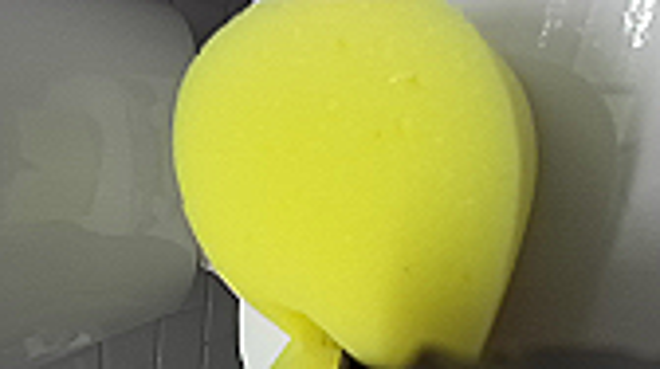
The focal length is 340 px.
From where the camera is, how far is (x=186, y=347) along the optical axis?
621mm

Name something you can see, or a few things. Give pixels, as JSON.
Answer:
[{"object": "sponge", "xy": [363, 186]}]

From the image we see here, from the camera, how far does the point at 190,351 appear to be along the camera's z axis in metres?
0.63

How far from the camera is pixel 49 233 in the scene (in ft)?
0.90

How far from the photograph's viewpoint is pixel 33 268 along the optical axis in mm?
273

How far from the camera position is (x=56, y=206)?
10.87 inches

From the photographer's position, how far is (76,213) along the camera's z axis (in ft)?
0.94

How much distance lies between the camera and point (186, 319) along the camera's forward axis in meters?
0.61

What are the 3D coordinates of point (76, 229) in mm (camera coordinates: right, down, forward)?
(-206, 35, 288)

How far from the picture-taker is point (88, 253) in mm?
298
